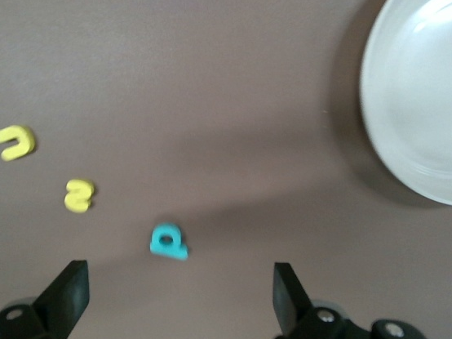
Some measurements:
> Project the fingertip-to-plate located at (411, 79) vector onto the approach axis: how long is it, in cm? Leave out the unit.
8.9
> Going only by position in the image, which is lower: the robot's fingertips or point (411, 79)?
the robot's fingertips
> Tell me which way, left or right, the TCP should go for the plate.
right
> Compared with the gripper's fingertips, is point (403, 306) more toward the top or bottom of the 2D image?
bottom
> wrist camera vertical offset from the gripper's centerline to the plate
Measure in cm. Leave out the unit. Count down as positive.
-10.8
